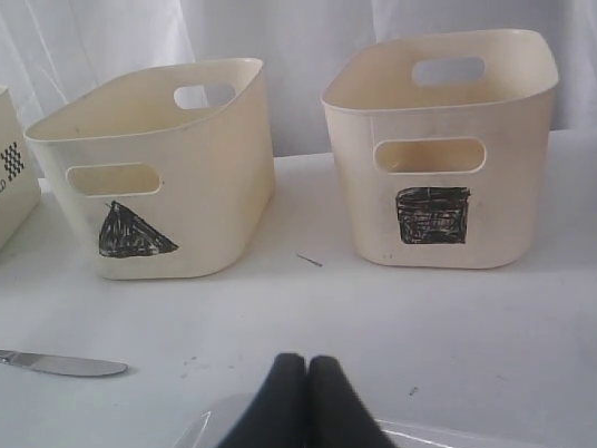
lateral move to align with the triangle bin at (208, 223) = 0.087 meters left
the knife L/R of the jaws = left
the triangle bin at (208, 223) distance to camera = 0.519 meters
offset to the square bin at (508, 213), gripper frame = 0.170 meters right, 0.057 meters down and 0.331 meters forward
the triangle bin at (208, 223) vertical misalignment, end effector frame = 0.085 meters down
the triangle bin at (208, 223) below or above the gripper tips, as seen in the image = above
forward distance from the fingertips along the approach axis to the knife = 0.322 meters
